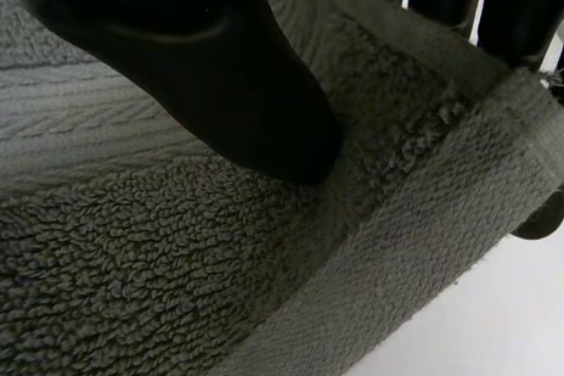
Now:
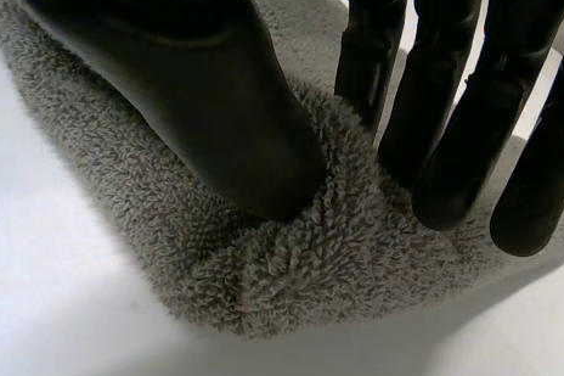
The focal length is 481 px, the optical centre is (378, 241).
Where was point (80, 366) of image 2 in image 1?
out of view
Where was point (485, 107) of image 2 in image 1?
moved
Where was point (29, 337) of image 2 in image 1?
out of view
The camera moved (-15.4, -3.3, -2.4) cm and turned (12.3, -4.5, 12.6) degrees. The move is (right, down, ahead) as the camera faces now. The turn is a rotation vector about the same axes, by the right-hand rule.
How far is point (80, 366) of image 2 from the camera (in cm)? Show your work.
In image 1: out of view, so can't triangulate
Estimated depth ≈ 12.4 cm
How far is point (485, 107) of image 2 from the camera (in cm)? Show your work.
In image 1: it moved, so can't triangulate
Estimated depth ≈ 11.7 cm
